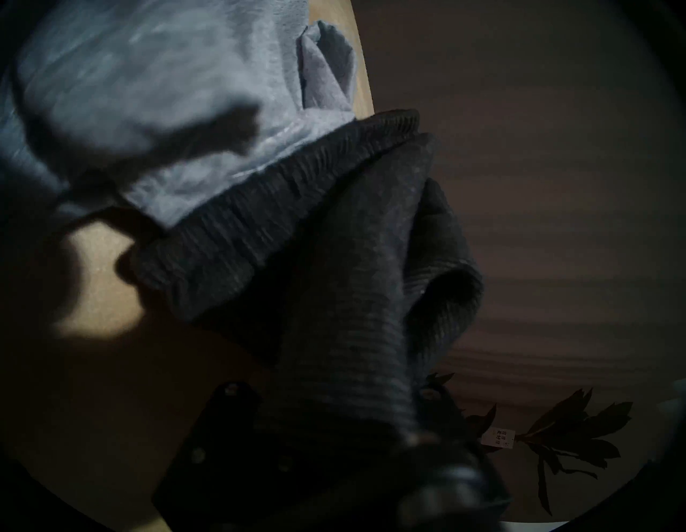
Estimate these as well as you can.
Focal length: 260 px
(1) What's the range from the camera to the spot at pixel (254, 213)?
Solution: 7.5 cm.
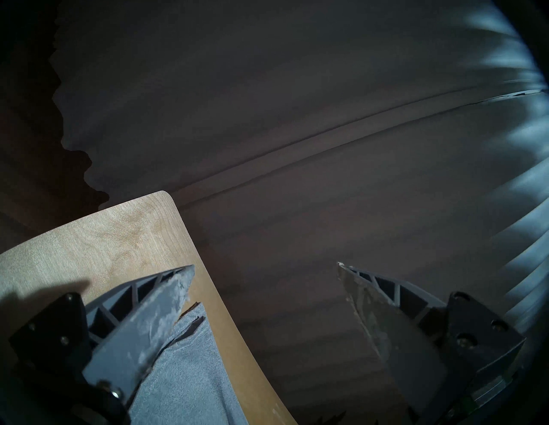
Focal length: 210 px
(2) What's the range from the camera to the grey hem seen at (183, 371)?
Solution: 21.3 cm.
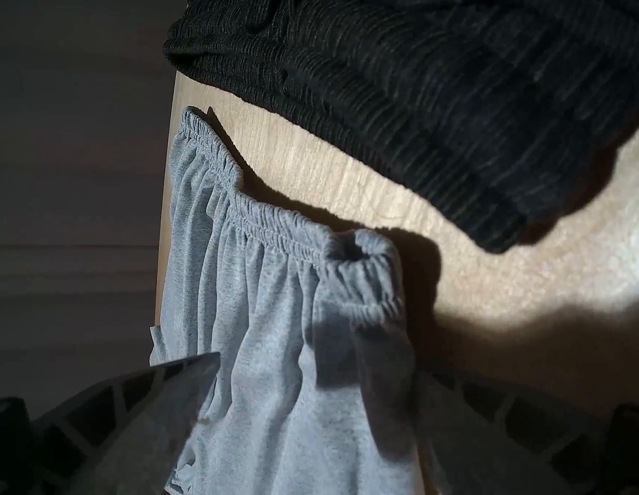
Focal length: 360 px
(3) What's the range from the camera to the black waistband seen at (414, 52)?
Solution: 7.1 cm.
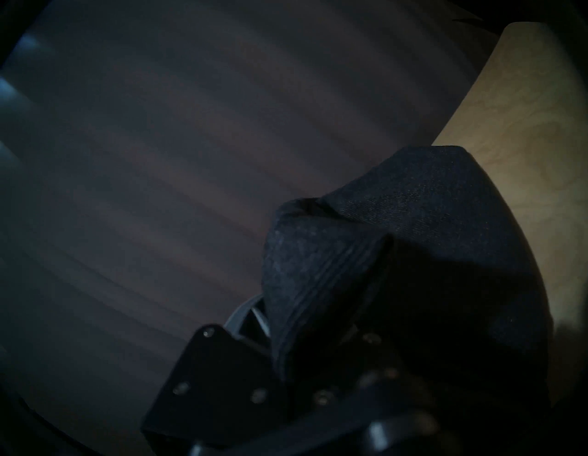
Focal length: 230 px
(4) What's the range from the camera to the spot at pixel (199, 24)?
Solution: 52.6 cm.
